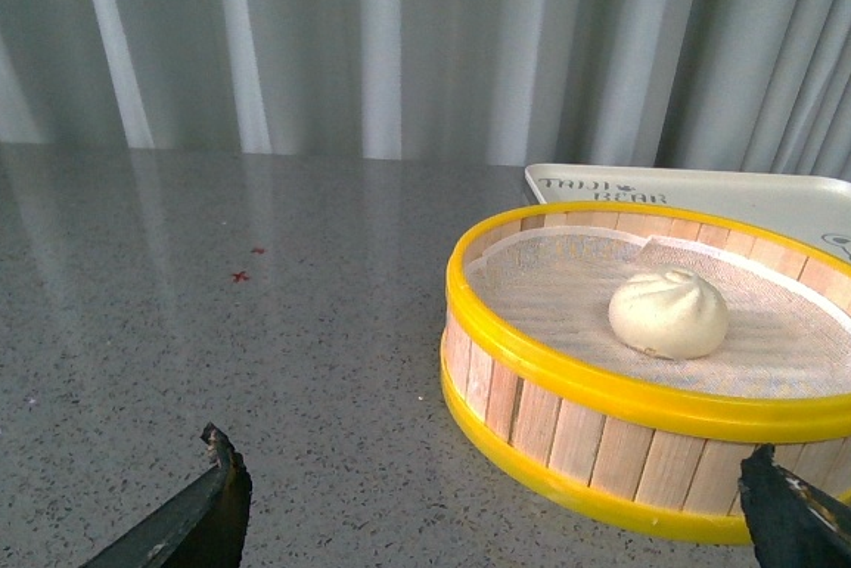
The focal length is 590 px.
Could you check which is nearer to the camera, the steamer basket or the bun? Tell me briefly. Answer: The steamer basket sits closer.
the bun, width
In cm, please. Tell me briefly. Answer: It's about 5.8 cm across.
